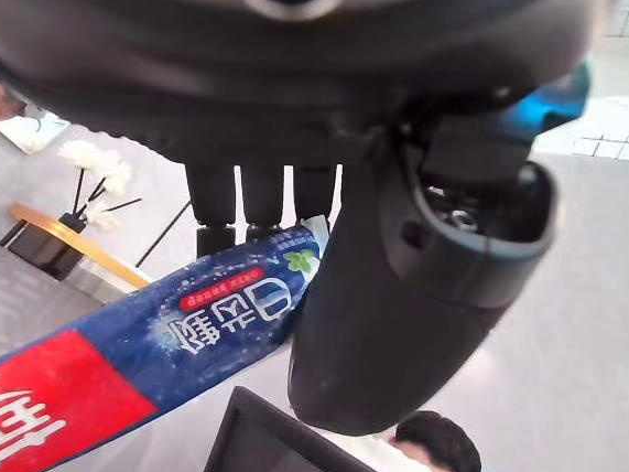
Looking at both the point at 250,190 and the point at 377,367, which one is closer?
the point at 377,367

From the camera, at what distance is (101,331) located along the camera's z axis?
3.22 inches

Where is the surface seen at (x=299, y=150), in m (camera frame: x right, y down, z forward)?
(-0.003, -0.015, 0.058)

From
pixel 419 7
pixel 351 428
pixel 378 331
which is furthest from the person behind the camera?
pixel 351 428

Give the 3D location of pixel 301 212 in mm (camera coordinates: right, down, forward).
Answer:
(-5, -10, 135)

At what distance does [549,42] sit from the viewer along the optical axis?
0.042 metres

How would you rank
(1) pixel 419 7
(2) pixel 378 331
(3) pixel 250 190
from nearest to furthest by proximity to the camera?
(1) pixel 419 7 → (2) pixel 378 331 → (3) pixel 250 190

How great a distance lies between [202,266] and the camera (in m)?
0.096

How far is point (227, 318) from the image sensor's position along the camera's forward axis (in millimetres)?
90

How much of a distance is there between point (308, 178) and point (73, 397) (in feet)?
0.318

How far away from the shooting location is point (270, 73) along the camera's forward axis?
4.4 cm

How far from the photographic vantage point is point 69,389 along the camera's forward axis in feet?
0.246

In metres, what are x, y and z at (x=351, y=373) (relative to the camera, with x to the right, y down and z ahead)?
(0.008, 0.029, 0.069)

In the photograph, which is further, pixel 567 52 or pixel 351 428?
pixel 351 428

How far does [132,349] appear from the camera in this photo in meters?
0.081

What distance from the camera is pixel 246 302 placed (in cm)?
9.2

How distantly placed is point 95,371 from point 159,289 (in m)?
0.025

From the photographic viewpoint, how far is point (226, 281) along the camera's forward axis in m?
0.093

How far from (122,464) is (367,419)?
2.356ft

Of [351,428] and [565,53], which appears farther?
[351,428]

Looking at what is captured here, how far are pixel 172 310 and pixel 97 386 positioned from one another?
24 mm

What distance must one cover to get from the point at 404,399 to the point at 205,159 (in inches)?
2.90

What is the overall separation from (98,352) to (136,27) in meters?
0.074
